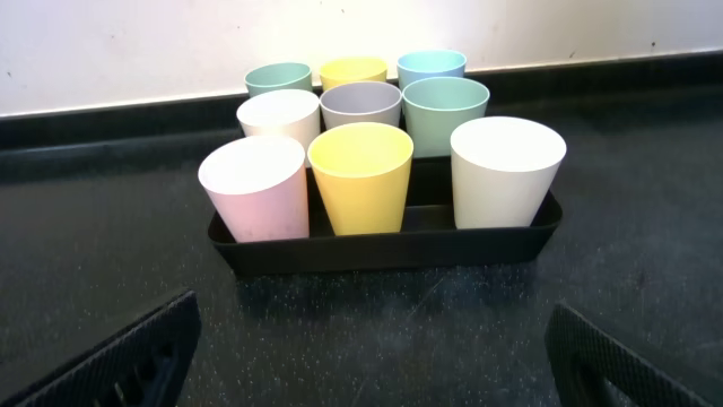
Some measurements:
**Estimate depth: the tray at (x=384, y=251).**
about 27.1 centimeters

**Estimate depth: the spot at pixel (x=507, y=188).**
about 23.7 centimeters

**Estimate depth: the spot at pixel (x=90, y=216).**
about 37.0 centimeters

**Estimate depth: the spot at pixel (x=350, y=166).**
about 29.6 centimeters

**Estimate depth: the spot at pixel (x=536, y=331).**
about 23.6 centimeters

